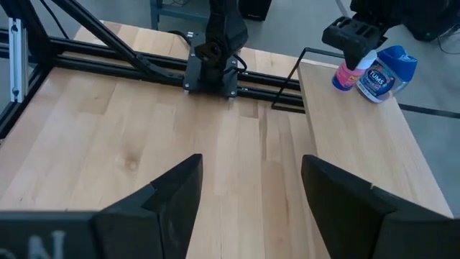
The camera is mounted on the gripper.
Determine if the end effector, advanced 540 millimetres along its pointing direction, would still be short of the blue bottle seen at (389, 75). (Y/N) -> N.
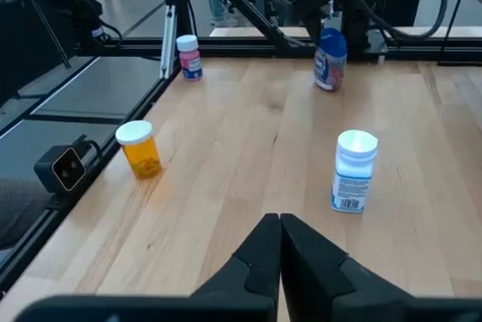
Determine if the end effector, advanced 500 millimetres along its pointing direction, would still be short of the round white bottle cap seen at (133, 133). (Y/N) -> N.
